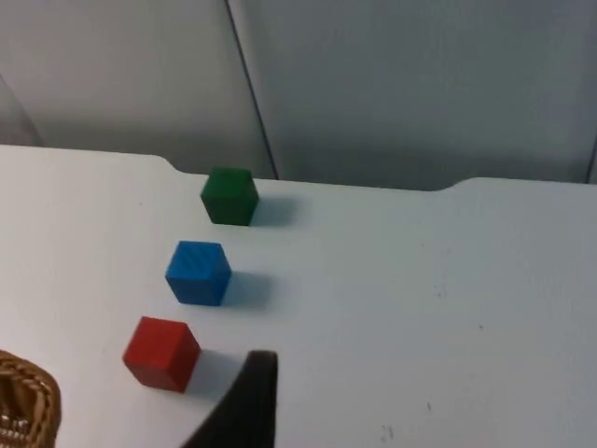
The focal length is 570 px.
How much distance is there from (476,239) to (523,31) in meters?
0.22

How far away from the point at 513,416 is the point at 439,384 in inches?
2.62

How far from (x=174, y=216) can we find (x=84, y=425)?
277 millimetres

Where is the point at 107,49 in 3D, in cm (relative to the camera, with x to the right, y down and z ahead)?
(-25.0, -25.1, 75.5)

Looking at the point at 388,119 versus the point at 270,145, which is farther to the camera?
the point at 270,145

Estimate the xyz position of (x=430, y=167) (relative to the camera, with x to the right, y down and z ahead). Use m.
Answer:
(0.174, -0.095, 0.744)

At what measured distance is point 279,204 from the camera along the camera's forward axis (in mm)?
715

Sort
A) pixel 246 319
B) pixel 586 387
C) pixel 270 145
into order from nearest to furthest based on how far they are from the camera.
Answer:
pixel 586 387, pixel 246 319, pixel 270 145

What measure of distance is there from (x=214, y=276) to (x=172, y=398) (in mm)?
128

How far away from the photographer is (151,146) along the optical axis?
2.858ft

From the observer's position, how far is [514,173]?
0.71m

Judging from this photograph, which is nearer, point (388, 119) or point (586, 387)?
point (586, 387)

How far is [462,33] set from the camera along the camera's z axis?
59.6 cm

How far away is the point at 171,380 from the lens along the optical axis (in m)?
0.55

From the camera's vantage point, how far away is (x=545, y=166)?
69.3 cm

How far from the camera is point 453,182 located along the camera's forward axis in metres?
0.75

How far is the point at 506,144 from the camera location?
0.69 m

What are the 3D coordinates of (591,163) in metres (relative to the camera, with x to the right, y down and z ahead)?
(0.345, -0.090, 0.673)

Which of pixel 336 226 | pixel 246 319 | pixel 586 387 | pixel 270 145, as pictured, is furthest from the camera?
pixel 270 145

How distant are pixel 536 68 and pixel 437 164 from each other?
0.17 meters

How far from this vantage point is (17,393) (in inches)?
19.70

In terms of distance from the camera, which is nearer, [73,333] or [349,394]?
[349,394]

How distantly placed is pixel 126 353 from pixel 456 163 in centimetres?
45.7
